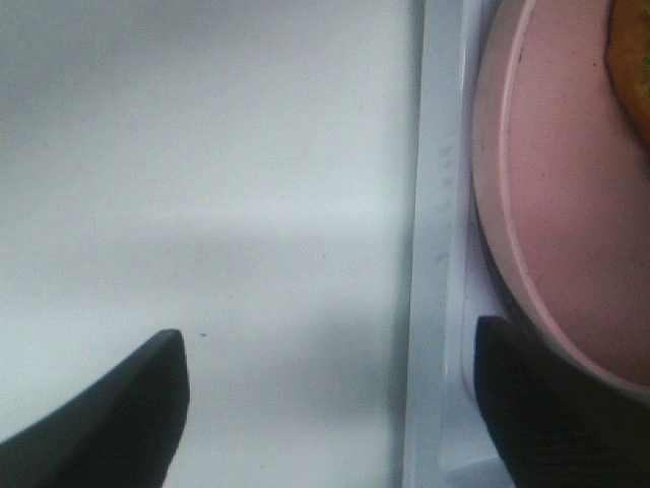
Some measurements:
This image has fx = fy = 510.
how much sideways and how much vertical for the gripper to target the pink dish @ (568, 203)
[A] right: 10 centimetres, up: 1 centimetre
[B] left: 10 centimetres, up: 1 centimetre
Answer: [A] right: 10 centimetres, up: 1 centimetre
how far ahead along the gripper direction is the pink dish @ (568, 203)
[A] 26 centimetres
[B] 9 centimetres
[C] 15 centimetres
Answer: [B] 9 centimetres
